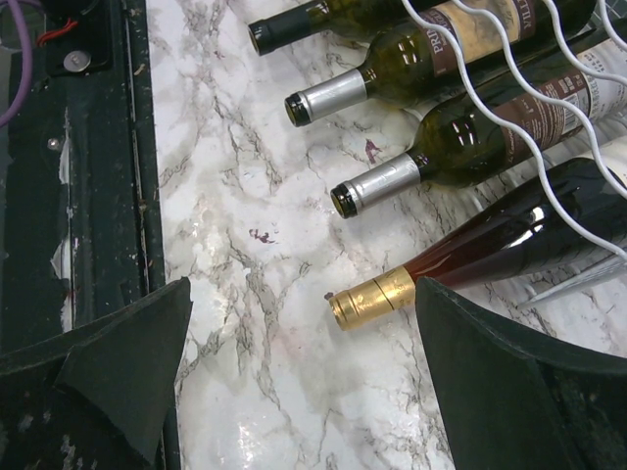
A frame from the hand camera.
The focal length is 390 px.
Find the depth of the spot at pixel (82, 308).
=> Around 33.4 centimetres.
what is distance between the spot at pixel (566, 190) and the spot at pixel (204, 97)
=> Estimated: 34.4 centimetres.
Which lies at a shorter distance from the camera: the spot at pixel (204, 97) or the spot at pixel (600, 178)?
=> The spot at pixel (600, 178), by the look of it.
